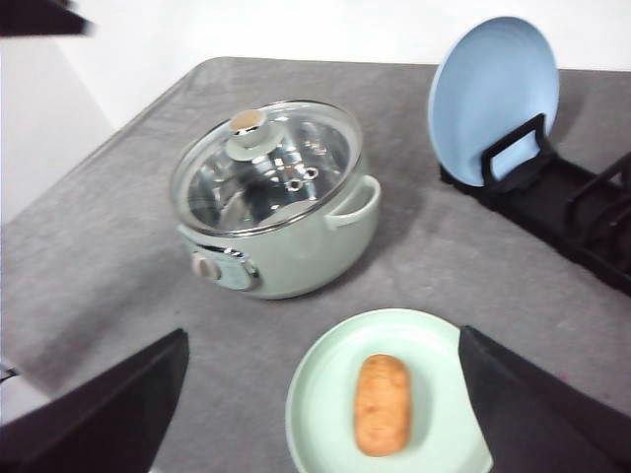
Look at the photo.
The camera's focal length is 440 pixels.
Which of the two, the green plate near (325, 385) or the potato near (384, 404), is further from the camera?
the green plate
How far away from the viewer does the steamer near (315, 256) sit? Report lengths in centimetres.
49 centimetres
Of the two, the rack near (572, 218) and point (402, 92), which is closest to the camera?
the rack near (572, 218)
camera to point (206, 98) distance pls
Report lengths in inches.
39 inches
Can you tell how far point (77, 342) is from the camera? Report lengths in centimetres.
60 centimetres
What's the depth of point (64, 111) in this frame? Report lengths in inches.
59 inches
